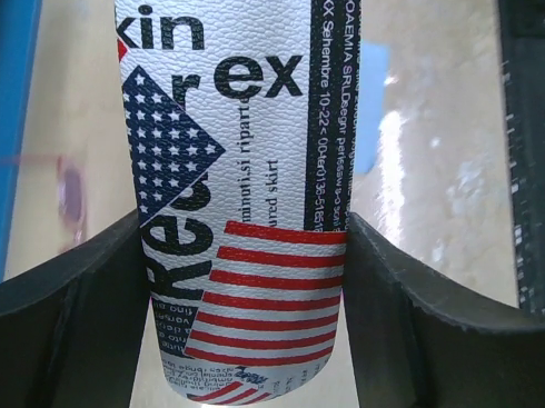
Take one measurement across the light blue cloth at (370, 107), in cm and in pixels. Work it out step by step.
Physical span ~ 13.7 cm
Edge pixels: (366, 173), (375, 44)
Span in pixels = sqrt((375 - 366)**2 + (173 - 44)**2) = 129 px
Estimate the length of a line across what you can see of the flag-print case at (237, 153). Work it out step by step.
Physical span ~ 5.8 cm
Edge pixels: (130, 153), (353, 153)
Span in pixels = 353 - 130 = 223 px
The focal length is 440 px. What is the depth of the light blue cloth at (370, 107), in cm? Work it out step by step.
Depth = focal length * physical span / span in pixels = 440 * 13.7 / 129 = 46.7 cm
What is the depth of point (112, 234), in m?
0.117
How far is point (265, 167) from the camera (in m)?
0.110
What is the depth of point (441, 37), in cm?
45.6
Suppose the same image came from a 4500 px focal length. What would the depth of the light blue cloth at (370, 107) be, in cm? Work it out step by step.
Depth = focal length * physical span / span in pixels = 4500 * 13.7 / 129 = 477.9 cm
